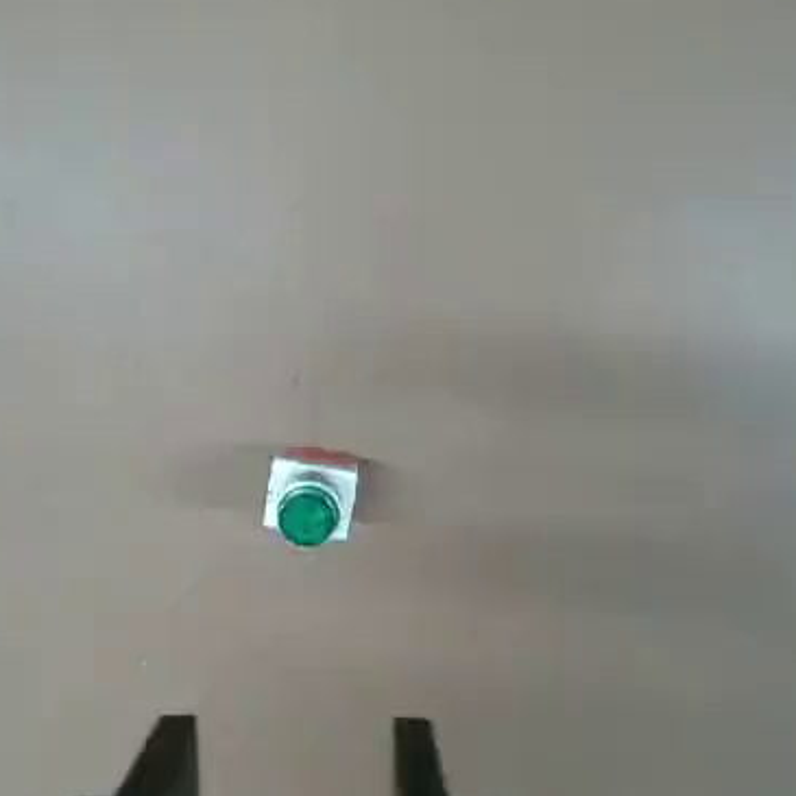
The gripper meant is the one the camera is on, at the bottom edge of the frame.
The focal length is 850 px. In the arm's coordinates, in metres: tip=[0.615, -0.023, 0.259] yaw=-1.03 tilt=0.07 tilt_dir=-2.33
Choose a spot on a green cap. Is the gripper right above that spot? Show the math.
Green cap: at (310, 511)
Spot straight below the gripper: (319, 524)
Gap right in the image ≈ -0.004 m
Gap up in the image ≈ 0.005 m
Image right, in the arm's axes = (cos(yaw), sin(yaw)) = (cos(-1.03), sin(-1.03)) = (0.515, -0.857)
Image up, in the arm's axes = (-sin(yaw), cos(yaw)) = (0.857, 0.515)
Move = gap right × image right + gap up × image up = -0.004 × (0.515, -0.857) + 0.005 × (0.857, 0.515) = (0.002, 0.006) m
New position = tip + move = (0.615, -0.023) + (0.002, 0.006) = (0.617, -0.017) m
Distance to move = √(0.002² + 0.006²) = 0.006 m
Lined up (within 0.02 m)? 0.006 < 0.02, so yes
